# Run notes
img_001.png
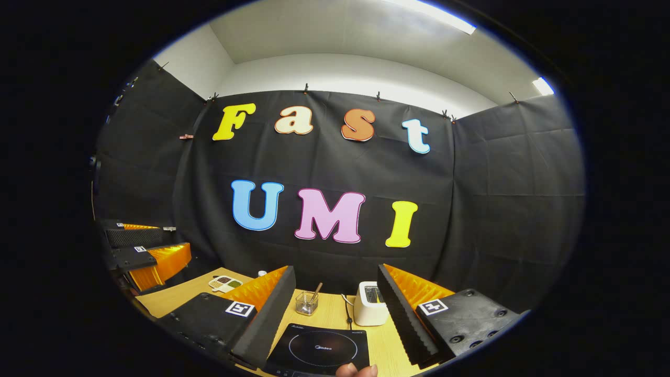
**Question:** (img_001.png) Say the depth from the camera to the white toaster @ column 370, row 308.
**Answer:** 17.2 in

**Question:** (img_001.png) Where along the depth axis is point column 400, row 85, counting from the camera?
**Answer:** 47.6 in

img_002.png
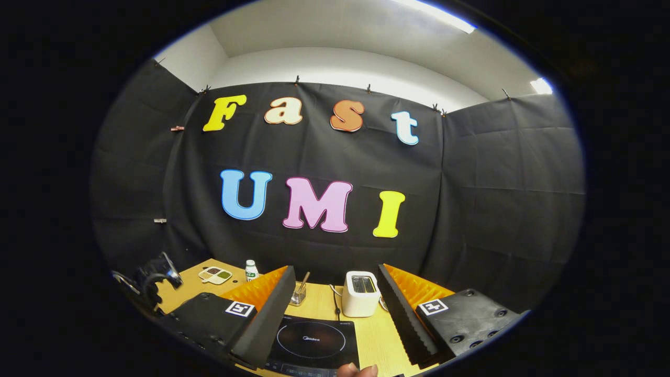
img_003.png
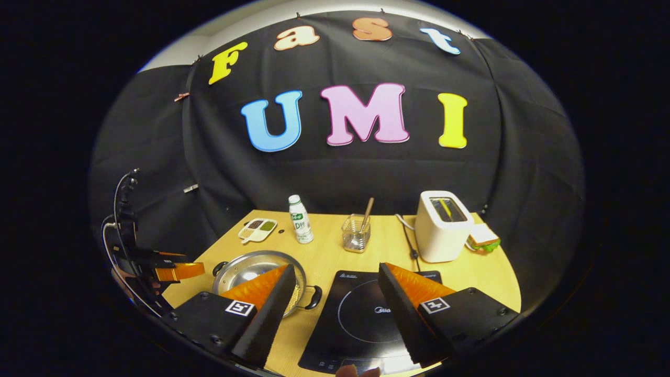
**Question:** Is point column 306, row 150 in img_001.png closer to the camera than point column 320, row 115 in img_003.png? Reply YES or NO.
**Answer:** NO

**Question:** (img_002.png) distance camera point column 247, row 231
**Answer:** 34.6 in

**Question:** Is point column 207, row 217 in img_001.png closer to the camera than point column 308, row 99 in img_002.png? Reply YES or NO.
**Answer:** YES

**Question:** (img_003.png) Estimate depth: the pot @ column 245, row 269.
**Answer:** 15.5 in

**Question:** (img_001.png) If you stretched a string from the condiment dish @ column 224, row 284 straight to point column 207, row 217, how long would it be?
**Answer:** 18.1 in

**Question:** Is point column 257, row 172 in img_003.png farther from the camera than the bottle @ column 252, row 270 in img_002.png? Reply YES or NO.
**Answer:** YES

